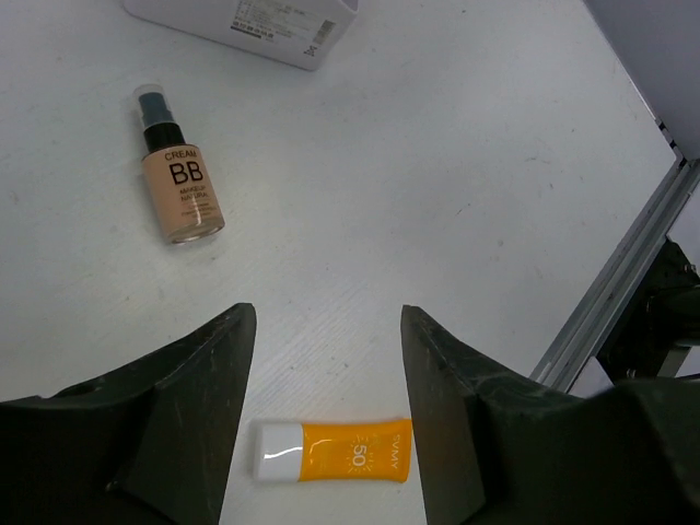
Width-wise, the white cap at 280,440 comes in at 3 cm.
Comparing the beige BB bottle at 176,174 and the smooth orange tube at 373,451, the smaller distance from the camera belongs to the beige BB bottle.
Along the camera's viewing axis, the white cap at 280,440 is 27 cm out.
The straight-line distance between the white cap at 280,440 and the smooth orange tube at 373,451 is 7 cm.
